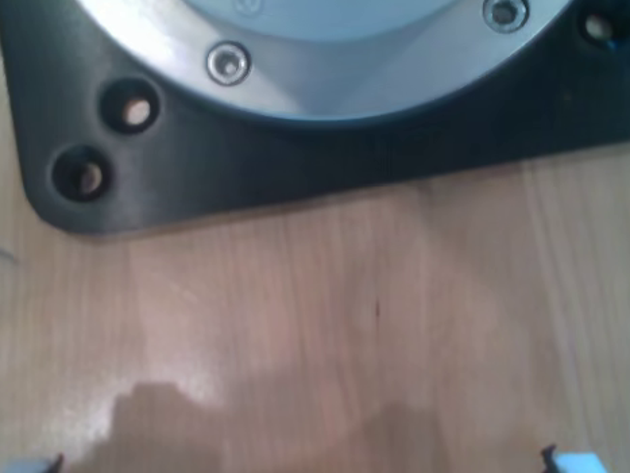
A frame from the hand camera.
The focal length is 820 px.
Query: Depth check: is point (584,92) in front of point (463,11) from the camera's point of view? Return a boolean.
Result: False
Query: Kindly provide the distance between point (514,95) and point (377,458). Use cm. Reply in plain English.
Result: I'd say 7.8 cm.
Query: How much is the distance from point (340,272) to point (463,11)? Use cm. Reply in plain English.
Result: They're about 6.3 cm apart.
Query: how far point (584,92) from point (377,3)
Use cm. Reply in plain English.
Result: Around 7.0 cm.
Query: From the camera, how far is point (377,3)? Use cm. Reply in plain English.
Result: Its depth is about 11.6 cm.
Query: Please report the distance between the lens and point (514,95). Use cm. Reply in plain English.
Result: About 15.5 cm.
